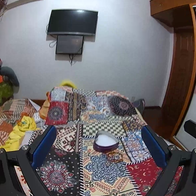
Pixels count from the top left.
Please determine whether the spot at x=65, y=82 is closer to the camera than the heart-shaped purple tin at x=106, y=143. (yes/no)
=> no
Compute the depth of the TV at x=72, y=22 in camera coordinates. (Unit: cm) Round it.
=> 113 centimeters
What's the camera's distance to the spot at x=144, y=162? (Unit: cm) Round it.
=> 27 centimeters
